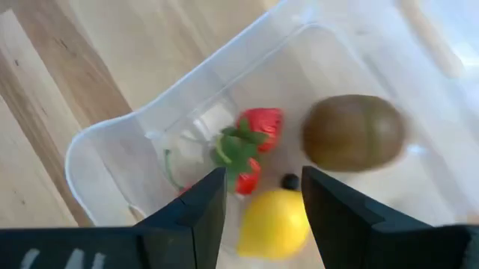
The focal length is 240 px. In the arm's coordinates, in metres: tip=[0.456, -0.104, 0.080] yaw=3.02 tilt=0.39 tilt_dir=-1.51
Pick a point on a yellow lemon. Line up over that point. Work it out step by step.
Yellow lemon: pixel (276, 223)
Going straight down, the gripper lands at: (265, 160)
Offset right in the picture ≈ 0.006 m
Offset up in the picture ≈ -0.036 m
Picture right, in the arm's axes = (cos(yaw), sin(yaw)) = (cos(3.02), sin(3.02)) = (-0.993, 0.121)
Picture up, in the arm's axes = (-sin(yaw), cos(yaw)) = (-0.121, -0.993)
Move = offset right × picture right + offset up × picture up = 0.006 × (-0.993, 0.121) + (-0.036) × (-0.121, -0.993) = (-0.002, 0.036) m
Goal = tip + move = (0.456, -0.104) + (-0.002, 0.036) = (0.454, -0.068) m
Length of the move = √((-0.002)² + 0.036²) = 0.036 m
Lined up before moving (within 0.02 m)? 0.036 ≥ 0.02, so no
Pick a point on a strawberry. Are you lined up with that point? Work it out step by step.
Strawberry: pixel (257, 128)
Going straight down, the gripper lands at: (265, 160)
Offset right in the picture ≈ -0.006 m
Offset up in the picture ≈ 0.023 m
Picture right, in the arm's axes = (cos(yaw), sin(yaw)) = (cos(3.02), sin(3.02)) = (-0.993, 0.121)
Picture up, in the arm's axes = (-sin(yaw), cos(yaw)) = (-0.121, -0.993)
Move = offset right × picture right + offset up × picture up = -0.006 × (-0.993, 0.121) + 0.023 × (-0.121, -0.993) = (0.003, -0.024) m
Goal = tip + move = (0.456, -0.104) + (0.003, -0.024) = (0.459, -0.128) m
Length of the move = √(0.003² + (-0.024)²) = 0.024 m
Lined up (within 0.02 m)? 0.024 ≥ 0.02, so no
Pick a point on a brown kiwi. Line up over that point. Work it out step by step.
Brown kiwi: pixel (352, 134)
Going straight down, the gripper lands at: (265, 160)
Offset right in the picture ≈ 0.051 m
Offset up in the picture ≈ 0.020 m
Picture right, in the arm's axes = (cos(yaw), sin(yaw)) = (cos(3.02), sin(3.02)) = (-0.993, 0.121)
Picture up, in the arm's axes = (-sin(yaw), cos(yaw)) = (-0.121, -0.993)
Move = offset right × picture right + offset up × picture up = 0.051 × (-0.993, 0.121) + 0.020 × (-0.121, -0.993) = (-0.053, -0.014) m
Goal = tip + move = (0.456, -0.104) + (-0.053, -0.014) = (0.403, -0.118) m
Length of the move = √((-0.053)² + (-0.014)²) = 0.055 m
Lined up before moving (within 0.02 m)? 0.055 ≥ 0.02, so no
